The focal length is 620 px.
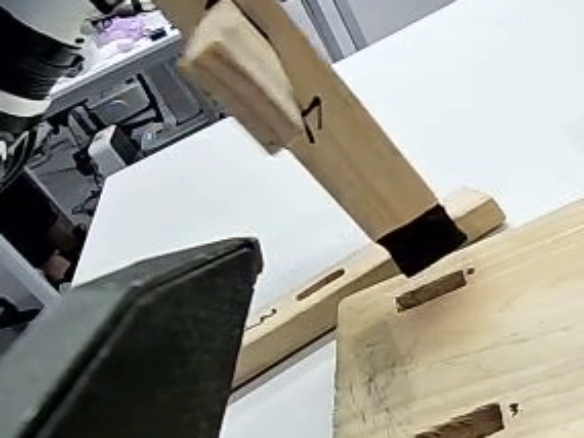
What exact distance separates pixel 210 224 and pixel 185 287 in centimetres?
49.5

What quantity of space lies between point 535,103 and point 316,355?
271 millimetres

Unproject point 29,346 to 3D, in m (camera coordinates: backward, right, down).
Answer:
(-0.070, -0.025, 0.013)

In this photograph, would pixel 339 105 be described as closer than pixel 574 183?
Yes

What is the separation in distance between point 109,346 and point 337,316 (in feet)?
0.845

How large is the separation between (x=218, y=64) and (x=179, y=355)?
14.6cm

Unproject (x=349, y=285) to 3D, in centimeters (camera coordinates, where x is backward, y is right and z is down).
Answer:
(-34.2, 3.1, 3.6)

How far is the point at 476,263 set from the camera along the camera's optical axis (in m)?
0.291

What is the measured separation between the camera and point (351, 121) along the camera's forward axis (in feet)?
0.870

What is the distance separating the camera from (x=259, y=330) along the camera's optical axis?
35.0 cm

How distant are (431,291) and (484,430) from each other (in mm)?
88

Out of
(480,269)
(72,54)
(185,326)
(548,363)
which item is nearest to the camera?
(185,326)

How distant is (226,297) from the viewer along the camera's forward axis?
94 mm

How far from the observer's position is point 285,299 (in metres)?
0.360

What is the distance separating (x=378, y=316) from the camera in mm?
301

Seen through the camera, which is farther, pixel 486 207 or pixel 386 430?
pixel 486 207

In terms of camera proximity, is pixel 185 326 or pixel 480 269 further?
pixel 480 269

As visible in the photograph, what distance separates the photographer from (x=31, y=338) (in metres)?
0.071

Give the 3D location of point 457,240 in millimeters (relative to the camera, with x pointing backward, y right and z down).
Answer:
(-294, 80, 11)

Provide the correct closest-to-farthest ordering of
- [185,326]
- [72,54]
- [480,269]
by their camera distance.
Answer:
[185,326] → [480,269] → [72,54]

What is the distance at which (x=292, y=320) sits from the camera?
342mm

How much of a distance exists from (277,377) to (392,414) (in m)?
0.120

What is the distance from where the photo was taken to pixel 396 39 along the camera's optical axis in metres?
0.831
